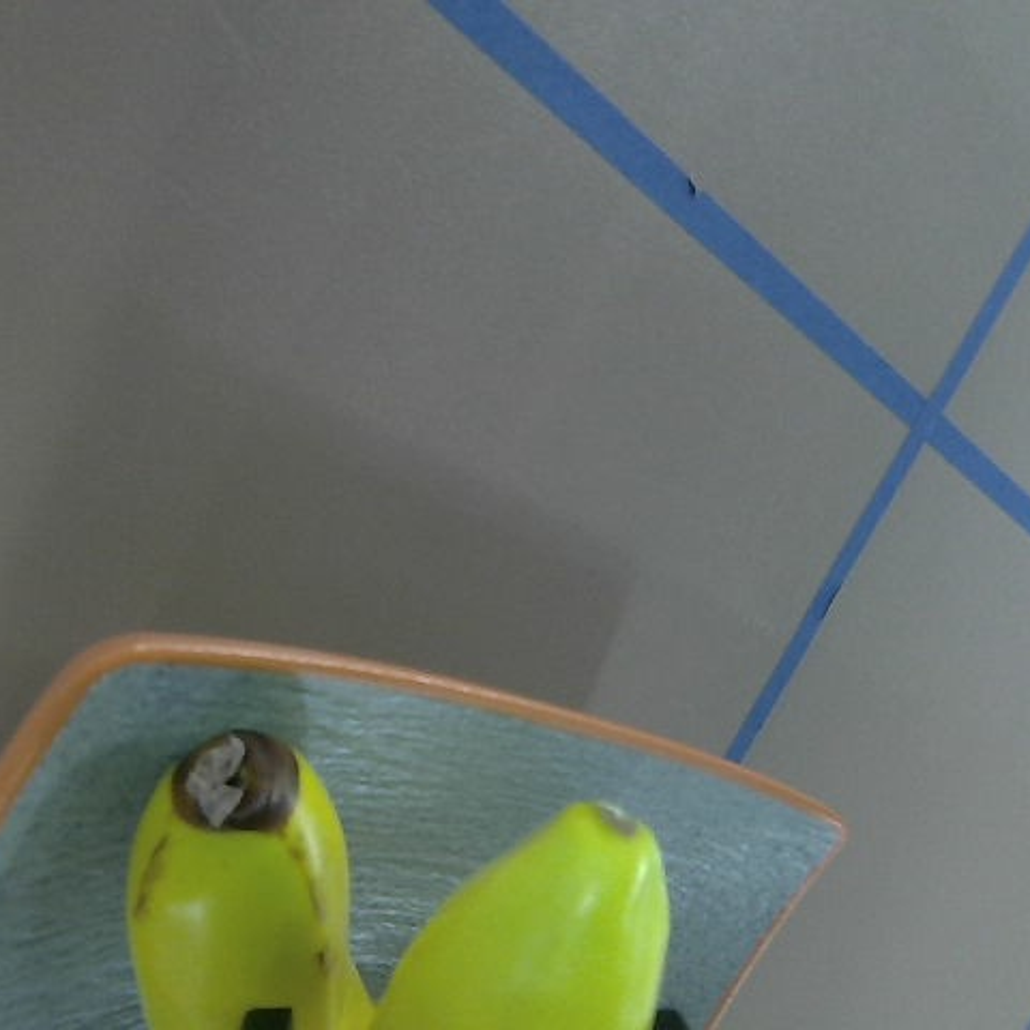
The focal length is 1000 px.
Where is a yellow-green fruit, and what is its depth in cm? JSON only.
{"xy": [550, 943], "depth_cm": 15.2}
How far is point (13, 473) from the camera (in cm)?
18.8
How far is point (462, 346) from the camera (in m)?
0.23
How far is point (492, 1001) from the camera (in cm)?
15.0
